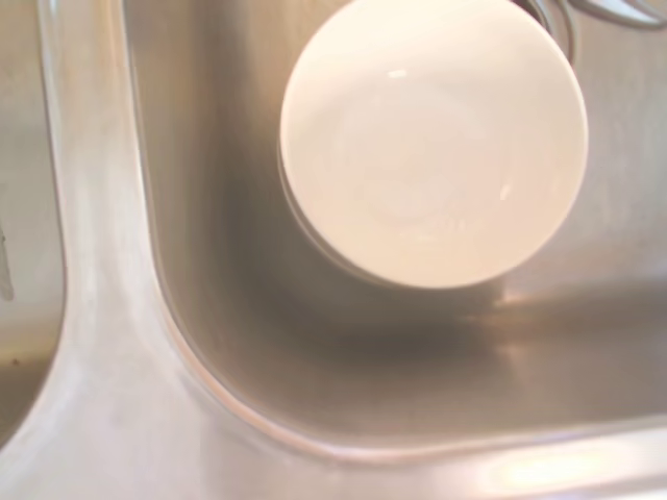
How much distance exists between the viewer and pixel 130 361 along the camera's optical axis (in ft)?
0.676

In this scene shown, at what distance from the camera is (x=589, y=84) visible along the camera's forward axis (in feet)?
1.379

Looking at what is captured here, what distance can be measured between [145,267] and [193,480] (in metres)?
0.073

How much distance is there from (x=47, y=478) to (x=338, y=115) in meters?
0.211

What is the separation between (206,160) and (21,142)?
5.81 inches

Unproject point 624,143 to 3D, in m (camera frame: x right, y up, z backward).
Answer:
(0.190, 0.074, -0.423)

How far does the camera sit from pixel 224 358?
0.233 meters

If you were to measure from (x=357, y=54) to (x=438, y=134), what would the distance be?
0.197 ft

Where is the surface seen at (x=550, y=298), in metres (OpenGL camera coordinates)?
(0.139, -0.030, -0.419)

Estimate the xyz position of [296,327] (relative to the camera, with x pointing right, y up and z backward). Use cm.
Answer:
(-2.9, -4.7, -39.8)

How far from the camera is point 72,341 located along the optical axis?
0.204 metres

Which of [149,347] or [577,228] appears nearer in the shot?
[149,347]

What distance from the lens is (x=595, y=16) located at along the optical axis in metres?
0.419

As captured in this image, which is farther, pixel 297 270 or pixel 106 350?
pixel 297 270

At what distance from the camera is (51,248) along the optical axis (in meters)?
0.403

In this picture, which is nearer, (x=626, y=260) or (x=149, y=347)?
(x=149, y=347)

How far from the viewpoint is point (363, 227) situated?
32.1cm

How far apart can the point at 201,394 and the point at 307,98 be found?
16.5 centimetres

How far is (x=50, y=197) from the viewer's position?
40.2 cm

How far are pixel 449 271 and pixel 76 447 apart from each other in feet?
0.606

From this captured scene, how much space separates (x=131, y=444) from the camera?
206 millimetres
